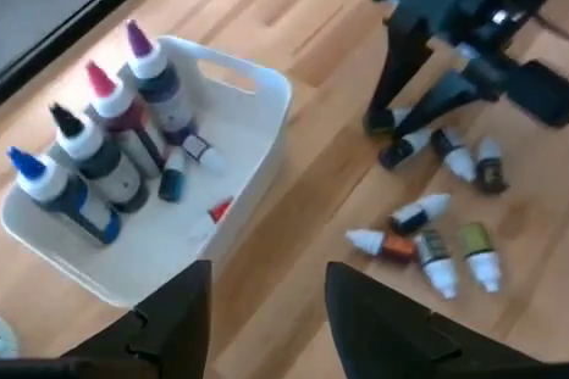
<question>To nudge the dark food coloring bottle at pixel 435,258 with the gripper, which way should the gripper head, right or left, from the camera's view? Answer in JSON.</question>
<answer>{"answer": "right"}</answer>
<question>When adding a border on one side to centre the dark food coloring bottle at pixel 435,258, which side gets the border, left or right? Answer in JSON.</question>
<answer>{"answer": "right"}</answer>
